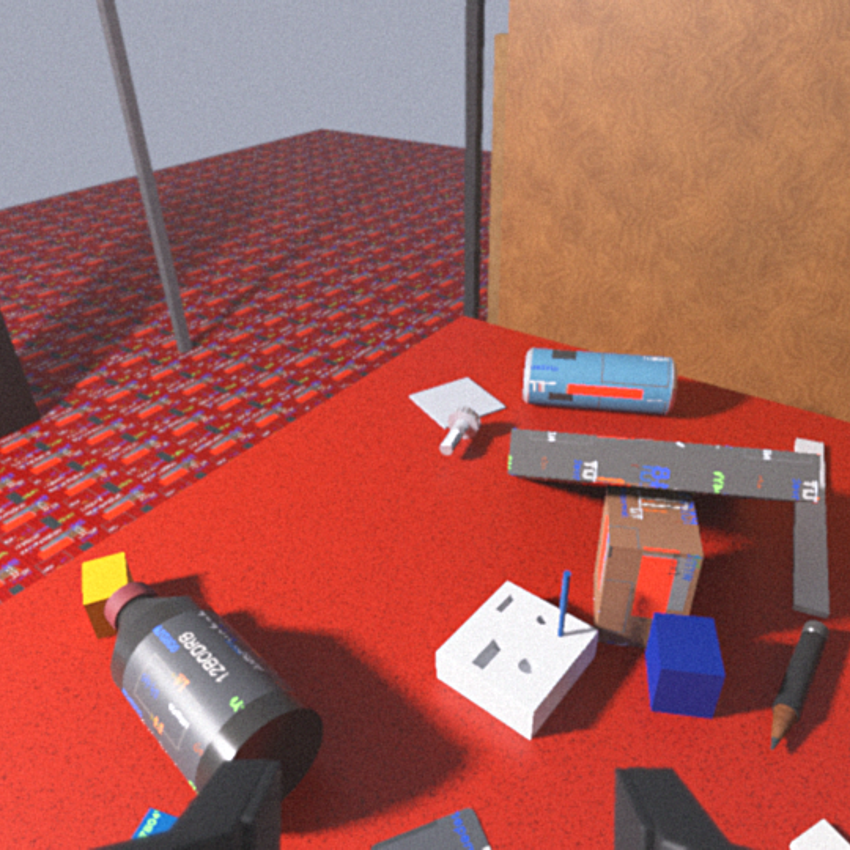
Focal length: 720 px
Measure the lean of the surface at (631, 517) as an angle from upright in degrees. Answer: 90 deg
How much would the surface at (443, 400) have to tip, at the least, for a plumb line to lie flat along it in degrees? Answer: 90 deg
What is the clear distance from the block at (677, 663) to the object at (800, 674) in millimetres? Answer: 29 mm
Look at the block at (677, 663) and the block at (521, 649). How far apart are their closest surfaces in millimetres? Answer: 30 mm
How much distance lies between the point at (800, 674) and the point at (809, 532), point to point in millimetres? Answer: 145 mm
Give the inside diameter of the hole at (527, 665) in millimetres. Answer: 11 mm
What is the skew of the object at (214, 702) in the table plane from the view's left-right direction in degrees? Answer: 45 deg
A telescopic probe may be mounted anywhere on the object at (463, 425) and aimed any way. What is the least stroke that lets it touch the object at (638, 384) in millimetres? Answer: 57 mm
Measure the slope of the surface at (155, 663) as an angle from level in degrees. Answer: 32 deg
